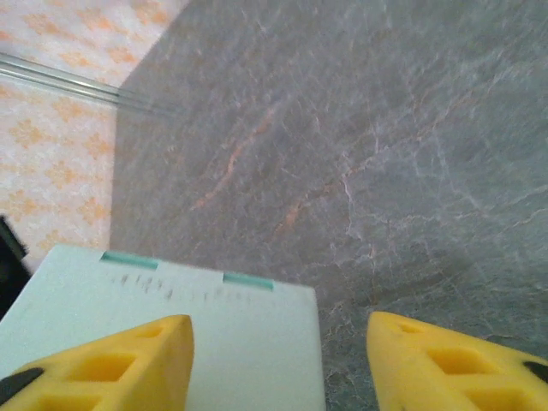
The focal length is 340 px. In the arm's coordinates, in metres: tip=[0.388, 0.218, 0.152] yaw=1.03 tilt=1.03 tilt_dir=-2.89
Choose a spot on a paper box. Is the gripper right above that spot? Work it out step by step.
Paper box: at (231, 342)
Spot straight below the gripper: (470, 298)
Error right in the picture ≈ -0.019 m
Error up in the picture ≈ -0.007 m
Picture right, in the arm's axes = (cos(yaw), sin(yaw)) = (cos(1.03), sin(1.03)) = (0.515, 0.857)
Picture up, in the arm's axes = (-sin(yaw), cos(yaw)) = (-0.857, 0.515)
Move = error right × picture right + error up × picture up = -0.019 × (0.515, 0.857) + (-0.007) × (-0.857, 0.515) = (-0.004, -0.020) m
Goal = tip + move = (0.388, 0.218) + (-0.004, -0.020) = (0.384, 0.198) m
Length of the move = √((-0.004)² + (-0.020)²) = 0.02040 m
Lined up (within 0.02 m)? 0.02040 ≥ 0.02, so no
